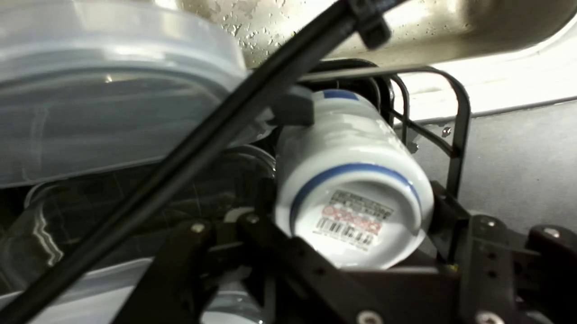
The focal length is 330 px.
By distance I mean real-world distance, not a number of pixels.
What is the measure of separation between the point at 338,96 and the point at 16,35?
14.4cm

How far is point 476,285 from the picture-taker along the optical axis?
0.08 metres

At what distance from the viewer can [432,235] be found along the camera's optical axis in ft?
0.48

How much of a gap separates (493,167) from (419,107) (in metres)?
0.09

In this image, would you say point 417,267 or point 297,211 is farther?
point 417,267

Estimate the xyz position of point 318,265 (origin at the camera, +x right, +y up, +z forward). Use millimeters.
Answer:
(8, -28, 89)

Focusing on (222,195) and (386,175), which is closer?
(386,175)

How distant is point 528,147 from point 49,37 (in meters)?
0.34

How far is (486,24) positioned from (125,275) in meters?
0.37

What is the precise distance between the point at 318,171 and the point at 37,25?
9.9cm

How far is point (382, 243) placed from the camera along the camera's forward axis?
0.15 metres

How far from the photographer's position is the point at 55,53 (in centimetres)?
7.3

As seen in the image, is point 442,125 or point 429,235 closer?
point 429,235

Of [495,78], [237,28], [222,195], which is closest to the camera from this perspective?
[222,195]

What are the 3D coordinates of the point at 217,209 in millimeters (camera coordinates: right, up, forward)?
(-44, -29, 204)

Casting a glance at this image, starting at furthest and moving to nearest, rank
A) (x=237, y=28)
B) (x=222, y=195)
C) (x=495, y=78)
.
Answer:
1. (x=237, y=28)
2. (x=495, y=78)
3. (x=222, y=195)

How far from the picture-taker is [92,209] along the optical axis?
25.2 centimetres

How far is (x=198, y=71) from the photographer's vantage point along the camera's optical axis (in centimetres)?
9.0

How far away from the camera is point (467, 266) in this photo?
0.09m

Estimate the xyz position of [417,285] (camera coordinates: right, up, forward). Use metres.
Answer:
(0.035, -0.034, 0.091)

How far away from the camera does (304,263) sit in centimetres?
9.0

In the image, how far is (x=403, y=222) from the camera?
14.3cm
